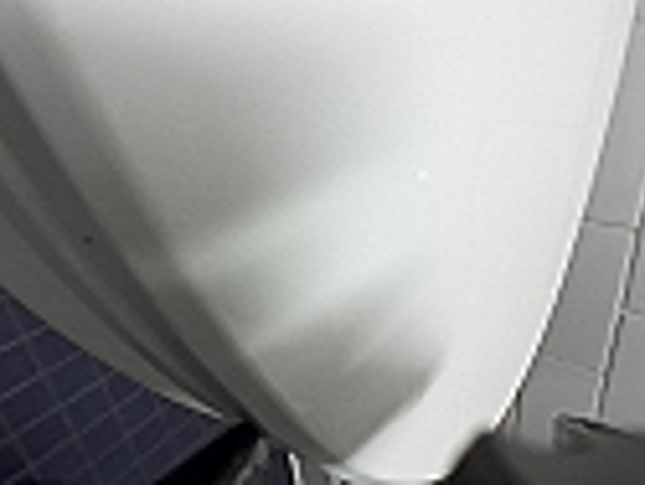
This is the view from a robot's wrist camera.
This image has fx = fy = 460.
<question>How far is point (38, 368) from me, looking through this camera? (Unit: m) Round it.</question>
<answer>About 0.53 metres.</answer>
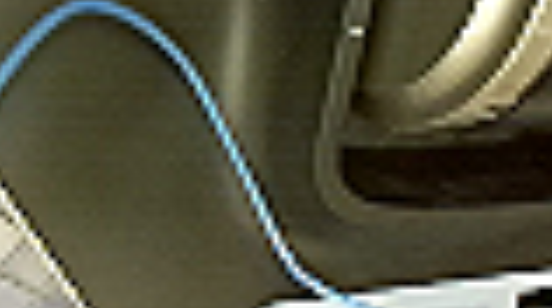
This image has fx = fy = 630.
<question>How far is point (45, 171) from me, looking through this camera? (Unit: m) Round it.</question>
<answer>About 0.23 metres.</answer>
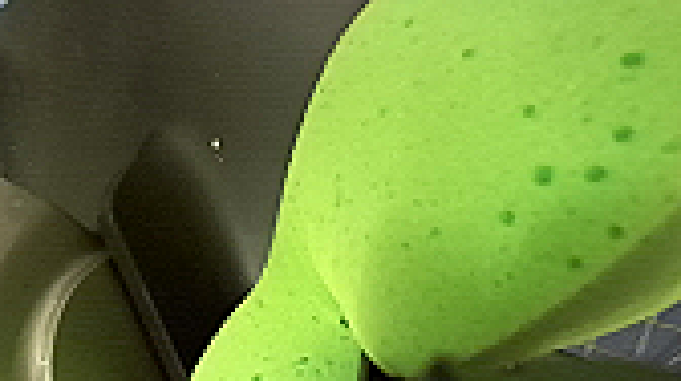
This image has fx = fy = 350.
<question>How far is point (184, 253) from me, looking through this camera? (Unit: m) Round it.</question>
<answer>About 0.18 metres.</answer>
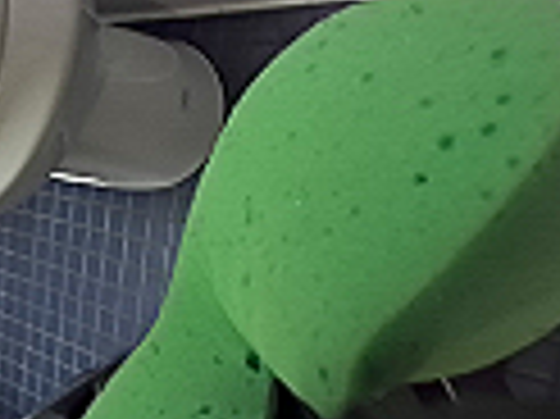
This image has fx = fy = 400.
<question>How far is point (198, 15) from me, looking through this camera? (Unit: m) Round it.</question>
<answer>About 0.67 metres.</answer>
